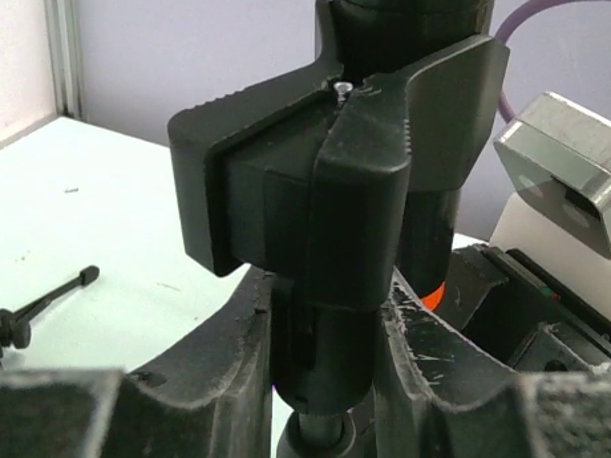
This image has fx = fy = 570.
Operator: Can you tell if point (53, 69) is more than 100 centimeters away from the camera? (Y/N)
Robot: N
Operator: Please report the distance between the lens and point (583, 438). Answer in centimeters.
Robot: 3.4
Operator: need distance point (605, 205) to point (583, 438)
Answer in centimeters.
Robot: 13.7
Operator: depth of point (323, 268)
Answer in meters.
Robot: 0.090
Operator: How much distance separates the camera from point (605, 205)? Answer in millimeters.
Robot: 153
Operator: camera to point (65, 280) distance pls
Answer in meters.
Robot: 0.574
